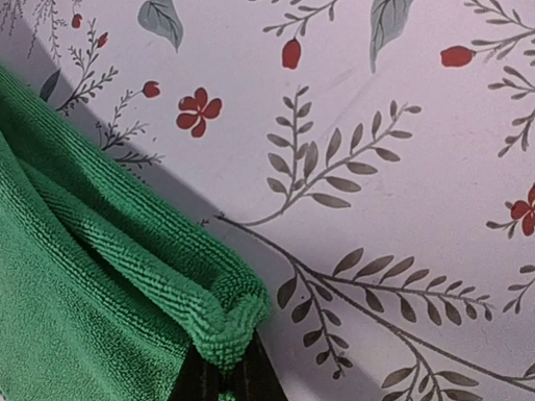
the green towel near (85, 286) left-right relation to gripper	Left.
remaining stroke from the gripper tips to the green towel	13 mm.
gripper-frame up/down to the green towel	Up 7 mm.
